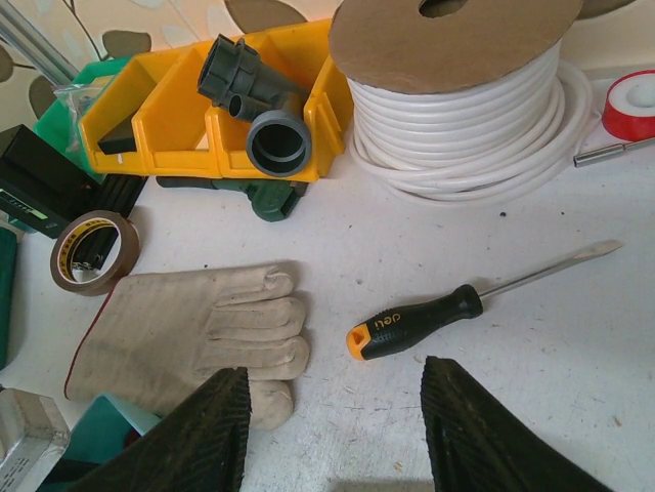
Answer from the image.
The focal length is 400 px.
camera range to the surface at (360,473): 257 mm.
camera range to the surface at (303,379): 305 mm.
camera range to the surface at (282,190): 394 mm.
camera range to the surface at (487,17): 265 mm.
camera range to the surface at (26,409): 177 mm.
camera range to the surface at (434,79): 257 mm.
